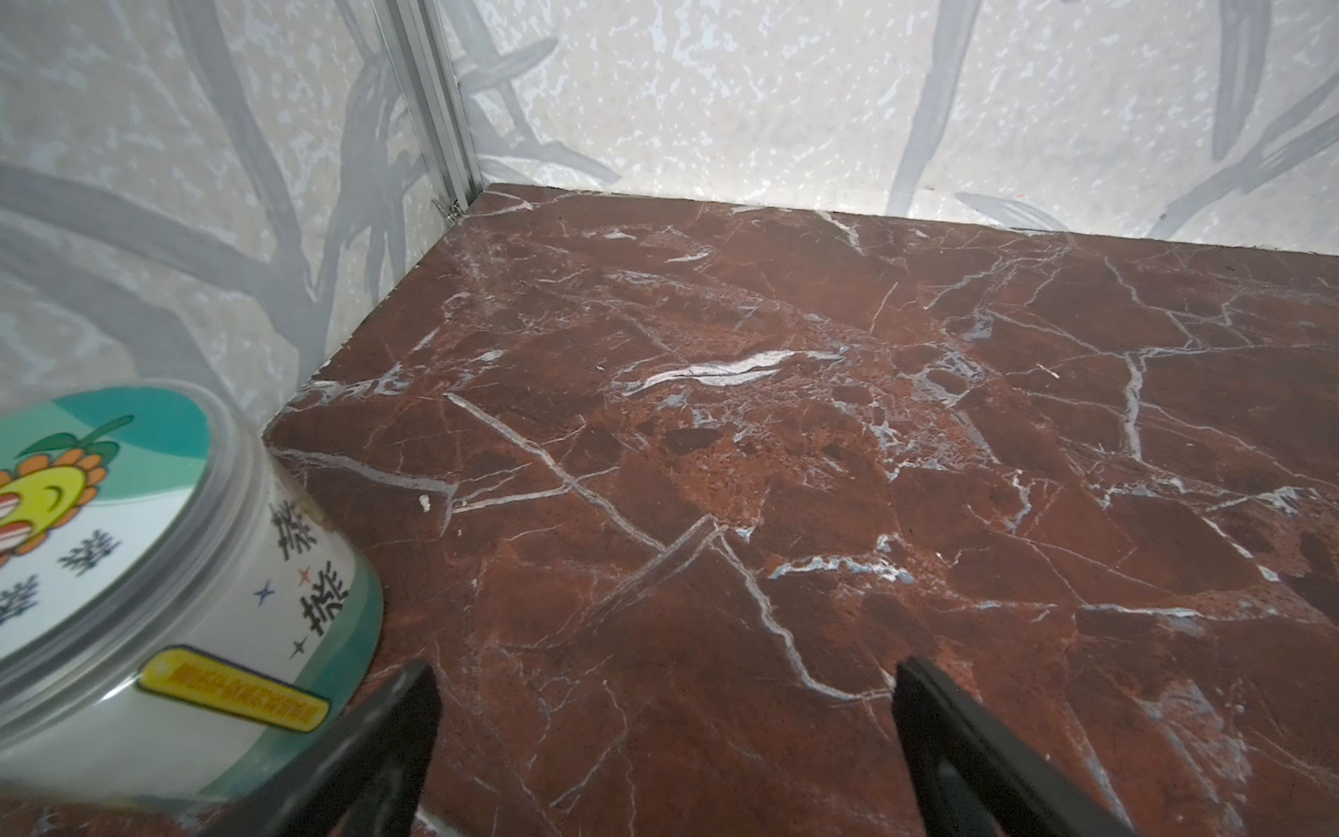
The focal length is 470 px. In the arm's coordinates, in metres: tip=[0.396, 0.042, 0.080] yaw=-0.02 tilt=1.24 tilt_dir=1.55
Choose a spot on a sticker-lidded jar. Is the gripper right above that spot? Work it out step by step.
Sticker-lidded jar: at (192, 600)
Where the gripper would land: (666, 765)
Gap right in the image ≈ -0.106 m
Gap up in the image ≈ 0.018 m
Image right, in the arm's axes = (cos(yaw), sin(yaw)) = (cos(-0.02), sin(-0.02)) = (1.000, -0.020)
Image up, in the arm's axes = (-sin(yaw), cos(yaw)) = (0.020, 1.000)
Move = gap right × image right + gap up × image up = -0.106 × (1.000, -0.020) + 0.018 × (0.020, 1.000) = (-0.106, 0.020) m
Target = tip + move = (0.396, 0.042) + (-0.106, 0.020) = (0.290, 0.062) m
Length of the move = √((-0.106)² + 0.020²) = 0.108 m
Lined up (within 0.02 m)? 0.108 ≥ 0.02, so no
